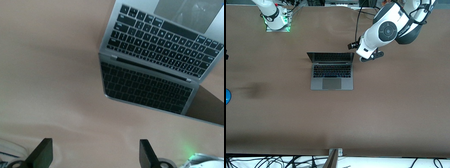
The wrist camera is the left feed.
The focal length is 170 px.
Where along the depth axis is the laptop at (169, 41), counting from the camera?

39.0 cm

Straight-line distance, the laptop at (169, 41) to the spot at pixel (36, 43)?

30.9 cm

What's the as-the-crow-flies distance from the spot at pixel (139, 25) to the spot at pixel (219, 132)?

51.5 cm

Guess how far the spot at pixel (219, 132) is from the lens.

60.9 cm

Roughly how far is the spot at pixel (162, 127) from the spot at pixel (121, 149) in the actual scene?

17.2 cm

